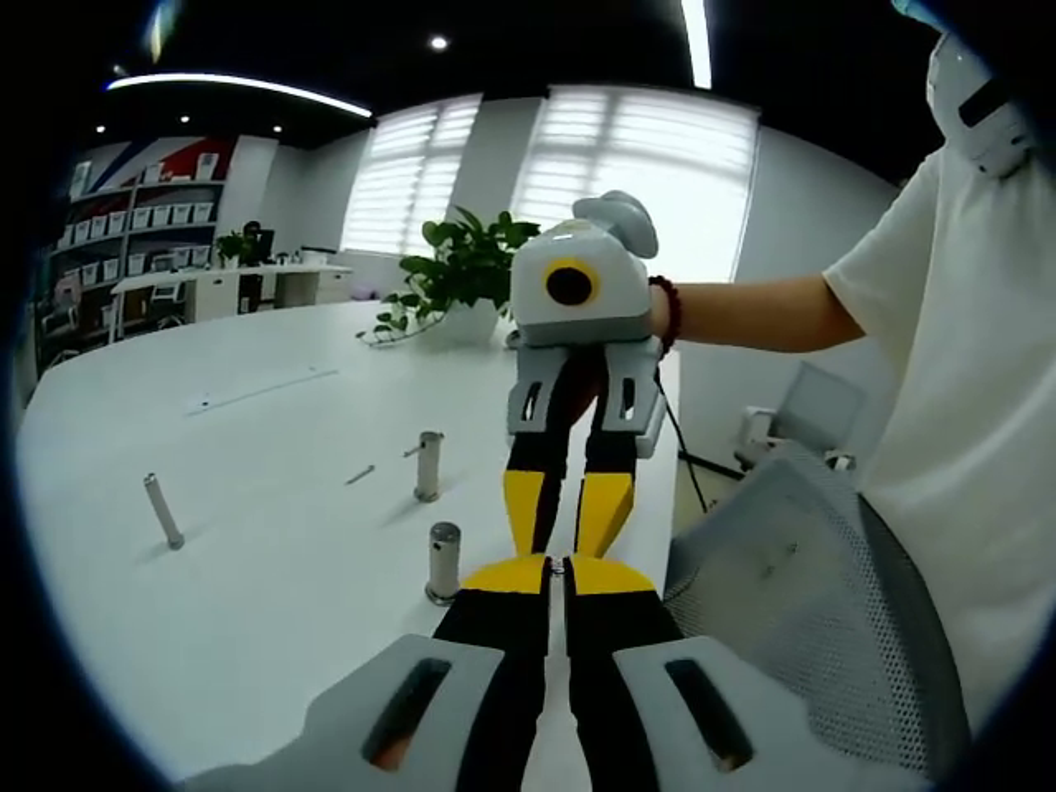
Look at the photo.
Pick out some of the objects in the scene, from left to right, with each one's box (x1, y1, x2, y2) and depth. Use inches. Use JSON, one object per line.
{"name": "white desk", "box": [107, 264, 351, 343], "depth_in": 104.0}
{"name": "white window blind", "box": [342, 96, 480, 254], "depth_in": 114.5}
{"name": "green potted plant", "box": [358, 206, 540, 345], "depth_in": 30.8}
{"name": "metal cylinder", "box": [414, 431, 444, 502], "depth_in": 11.8}
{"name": "metal cylinder", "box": [426, 521, 460, 606], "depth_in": 7.3}
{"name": "white window blind", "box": [513, 87, 757, 282], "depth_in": 74.5}
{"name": "gray mesh office chair", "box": [734, 361, 866, 470], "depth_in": 58.2}

